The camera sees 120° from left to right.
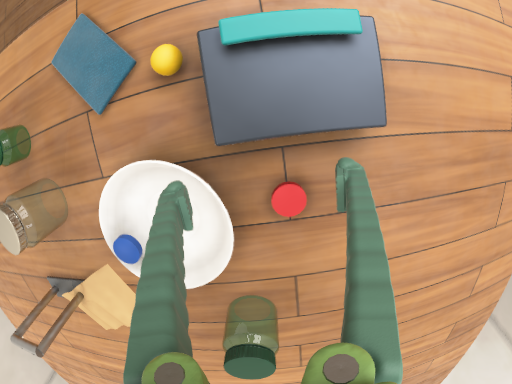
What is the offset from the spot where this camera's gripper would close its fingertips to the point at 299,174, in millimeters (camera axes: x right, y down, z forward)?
(49, -18, 70)

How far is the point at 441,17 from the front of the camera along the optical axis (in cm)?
21.2

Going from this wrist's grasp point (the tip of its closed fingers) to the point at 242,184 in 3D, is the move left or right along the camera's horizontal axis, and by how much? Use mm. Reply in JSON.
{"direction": "left", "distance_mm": 23}

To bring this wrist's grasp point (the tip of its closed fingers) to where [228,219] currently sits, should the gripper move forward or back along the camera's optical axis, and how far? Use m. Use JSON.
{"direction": "forward", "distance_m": 0.031}

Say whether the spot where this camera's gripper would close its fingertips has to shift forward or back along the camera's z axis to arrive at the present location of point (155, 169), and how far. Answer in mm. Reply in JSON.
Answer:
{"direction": "forward", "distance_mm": 48}

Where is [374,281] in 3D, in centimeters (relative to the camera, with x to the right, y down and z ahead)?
(4.4, 3.3, 7.9)

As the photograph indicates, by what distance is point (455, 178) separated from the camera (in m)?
0.298

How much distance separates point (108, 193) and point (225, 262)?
0.557ft

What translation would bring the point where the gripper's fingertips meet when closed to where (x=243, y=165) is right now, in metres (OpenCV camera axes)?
(-0.021, -0.029, 0.067)

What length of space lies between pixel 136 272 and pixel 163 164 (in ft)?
0.552

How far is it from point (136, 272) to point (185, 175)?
0.157 m

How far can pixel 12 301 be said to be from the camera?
0.474 m

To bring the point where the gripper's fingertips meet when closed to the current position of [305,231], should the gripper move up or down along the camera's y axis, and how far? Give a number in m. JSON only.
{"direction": "down", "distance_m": 0.059}

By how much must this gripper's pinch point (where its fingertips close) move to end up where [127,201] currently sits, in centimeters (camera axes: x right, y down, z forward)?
(-18.1, 1.7, 6.9)

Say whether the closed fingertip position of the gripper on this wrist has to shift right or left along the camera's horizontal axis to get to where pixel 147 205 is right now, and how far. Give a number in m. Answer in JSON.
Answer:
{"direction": "left", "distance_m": 0.156}

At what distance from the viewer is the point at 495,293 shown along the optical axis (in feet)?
1.331

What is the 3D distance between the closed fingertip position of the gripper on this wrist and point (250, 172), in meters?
0.074

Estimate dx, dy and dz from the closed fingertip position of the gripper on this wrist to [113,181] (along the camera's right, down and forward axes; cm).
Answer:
(-17.5, -0.9, 2.3)

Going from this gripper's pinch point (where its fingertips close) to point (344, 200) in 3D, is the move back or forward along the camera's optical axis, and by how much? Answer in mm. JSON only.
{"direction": "back", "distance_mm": 42}

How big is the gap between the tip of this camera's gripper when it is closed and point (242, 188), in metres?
0.081
